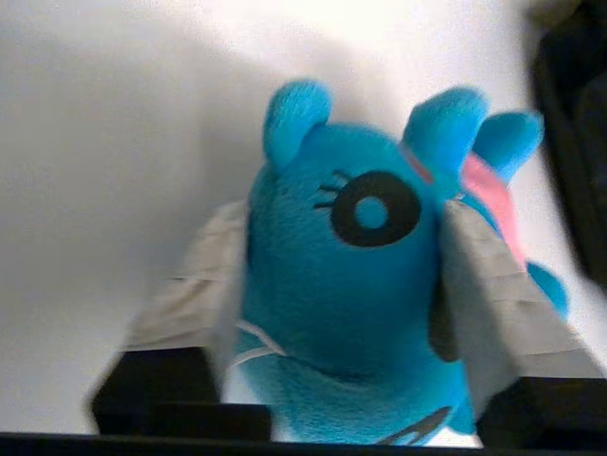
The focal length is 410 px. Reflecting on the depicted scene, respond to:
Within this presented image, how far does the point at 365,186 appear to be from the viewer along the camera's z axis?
13.7 cm

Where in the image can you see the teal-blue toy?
[341, 265]

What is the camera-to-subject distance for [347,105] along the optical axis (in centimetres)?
29.5

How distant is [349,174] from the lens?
0.137 m

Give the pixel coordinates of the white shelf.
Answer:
[24, 190]

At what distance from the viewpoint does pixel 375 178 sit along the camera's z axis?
138 millimetres
